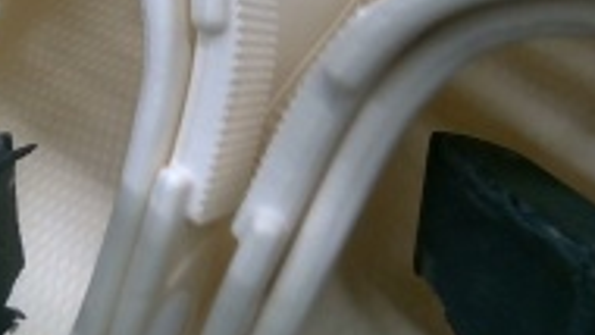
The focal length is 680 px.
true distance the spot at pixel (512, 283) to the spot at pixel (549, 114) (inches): 4.0
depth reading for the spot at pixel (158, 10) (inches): 3.7
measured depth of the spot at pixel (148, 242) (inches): 3.7
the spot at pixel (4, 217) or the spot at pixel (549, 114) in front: spot at pixel (4, 217)
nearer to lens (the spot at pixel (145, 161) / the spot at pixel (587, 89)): spot at pixel (145, 161)
